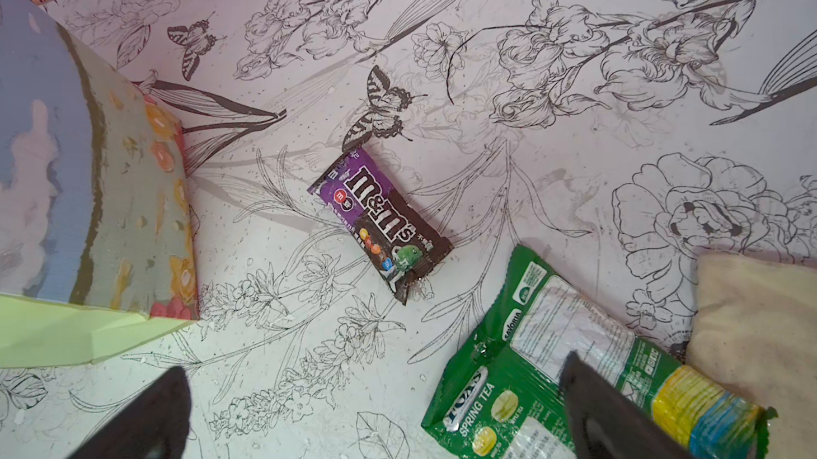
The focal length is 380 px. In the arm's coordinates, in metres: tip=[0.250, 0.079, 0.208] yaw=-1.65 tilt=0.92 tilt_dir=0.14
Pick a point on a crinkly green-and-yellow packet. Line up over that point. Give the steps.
Crinkly green-and-yellow packet: at (498, 415)
Spot straight below the gripper: (450, 371)
Error right in the picture ≈ 0.029 m
Error up in the picture ≈ -0.022 m
Picture right, in the arm's axes = (cos(yaw), sin(yaw)) = (cos(-1.65), sin(-1.65)) = (-0.079, -0.997)
Picture up, in the arm's axes = (-sin(yaw), cos(yaw)) = (0.997, -0.079)
Move = error right · picture right + error up · picture up = 0.029 · (-0.079, -0.997) + (-0.022) · (0.997, -0.079) = (-0.024, -0.027) m
New position = tip + move = (0.250, 0.079) + (-0.024, -0.027) = (0.226, 0.052) m
Distance to move = √((-0.024)² + (-0.027)²) = 0.036 m
Already lined up (within 0.02 m)? 0.036 ≥ 0.02, so no
